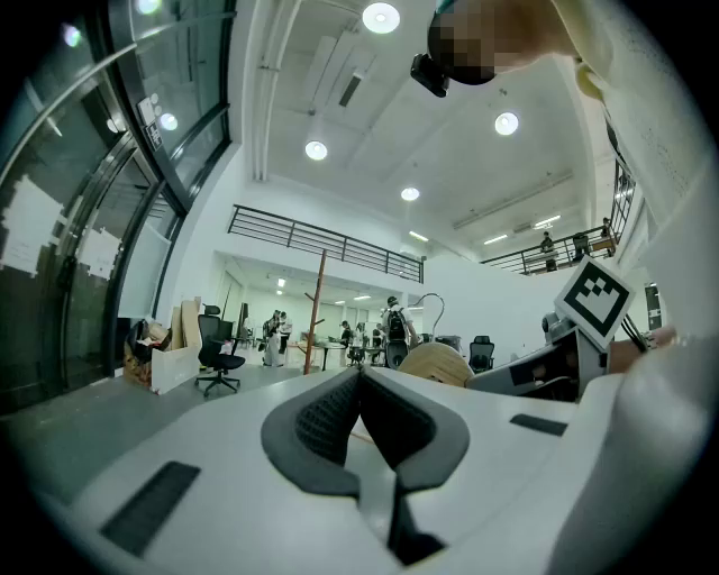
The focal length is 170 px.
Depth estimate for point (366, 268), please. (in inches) 215 inches.
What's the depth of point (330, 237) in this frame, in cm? 515 centimetres.
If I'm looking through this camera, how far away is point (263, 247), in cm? 408 centimetres.
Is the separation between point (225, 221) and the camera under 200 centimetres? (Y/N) N.
